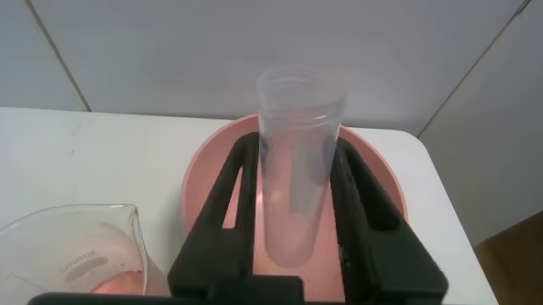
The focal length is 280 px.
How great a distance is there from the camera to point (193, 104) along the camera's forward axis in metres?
0.300

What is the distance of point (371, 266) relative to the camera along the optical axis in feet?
0.224

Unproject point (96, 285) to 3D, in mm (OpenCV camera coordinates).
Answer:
(-119, 89, 188)

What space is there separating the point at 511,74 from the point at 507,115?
6.9cm

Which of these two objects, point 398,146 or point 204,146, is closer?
point 204,146

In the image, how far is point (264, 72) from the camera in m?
0.272

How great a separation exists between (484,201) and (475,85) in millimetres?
305

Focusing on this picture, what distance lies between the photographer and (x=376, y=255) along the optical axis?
70 millimetres

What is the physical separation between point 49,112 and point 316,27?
29.2 centimetres

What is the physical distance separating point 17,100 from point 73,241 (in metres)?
0.235

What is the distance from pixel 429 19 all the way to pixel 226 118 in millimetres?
219

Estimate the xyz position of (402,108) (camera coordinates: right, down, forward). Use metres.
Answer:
(0.155, -0.055, 0.319)

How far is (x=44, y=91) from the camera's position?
10.93 inches

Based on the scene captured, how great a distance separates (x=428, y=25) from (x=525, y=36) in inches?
3.85

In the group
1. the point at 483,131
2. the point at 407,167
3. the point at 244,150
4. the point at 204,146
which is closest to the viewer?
the point at 244,150

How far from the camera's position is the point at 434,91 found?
30.1 cm

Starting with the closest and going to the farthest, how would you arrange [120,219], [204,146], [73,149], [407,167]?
[120,219] < [204,146] < [73,149] < [407,167]

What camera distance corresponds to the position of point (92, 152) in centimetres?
27.1

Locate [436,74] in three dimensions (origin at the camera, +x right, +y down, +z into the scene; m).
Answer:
(0.173, -0.085, 0.283)

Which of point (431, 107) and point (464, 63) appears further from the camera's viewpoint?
point (431, 107)

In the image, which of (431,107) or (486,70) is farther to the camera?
(431,107)

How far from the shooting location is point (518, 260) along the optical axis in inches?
25.00

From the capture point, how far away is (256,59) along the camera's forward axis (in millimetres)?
261
